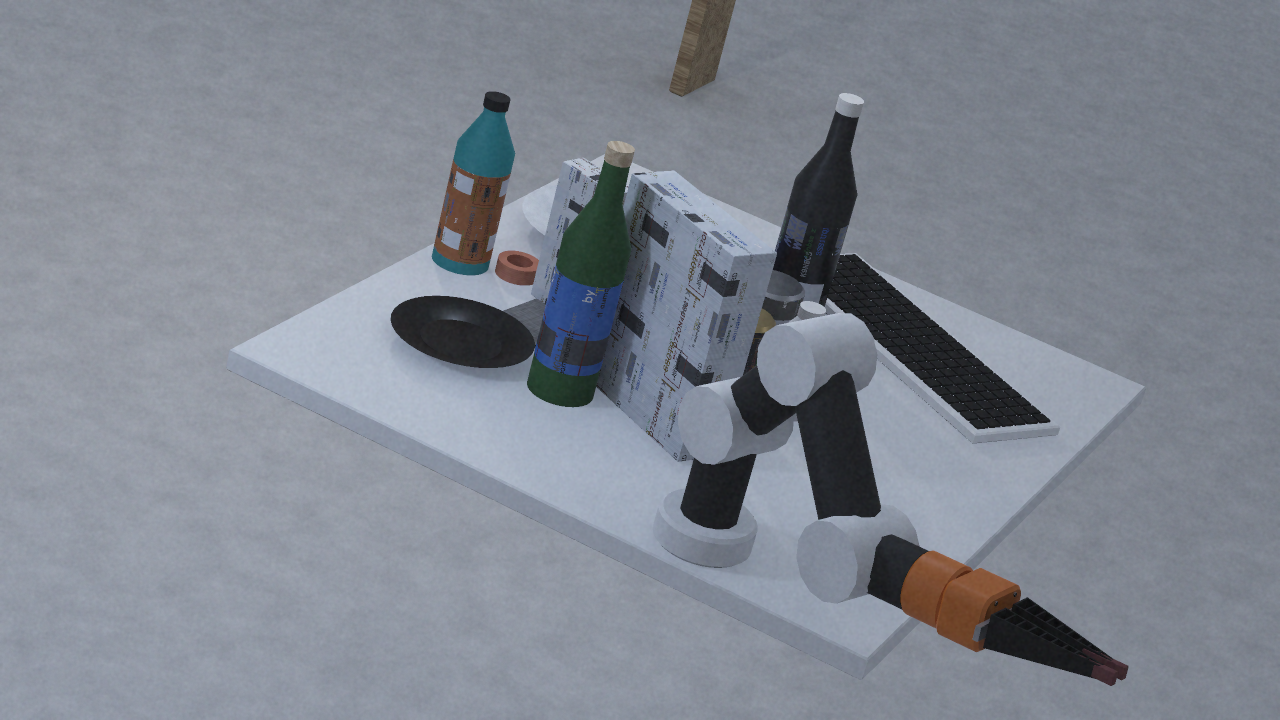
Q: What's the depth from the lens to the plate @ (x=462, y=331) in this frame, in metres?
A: 3.33 metres.
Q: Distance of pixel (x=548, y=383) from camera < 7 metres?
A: Yes.
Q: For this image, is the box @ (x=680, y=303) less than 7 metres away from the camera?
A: Yes.
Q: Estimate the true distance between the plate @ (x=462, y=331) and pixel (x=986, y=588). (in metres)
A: 0.84 metres.
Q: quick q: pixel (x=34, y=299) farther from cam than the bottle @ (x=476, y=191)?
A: Yes.
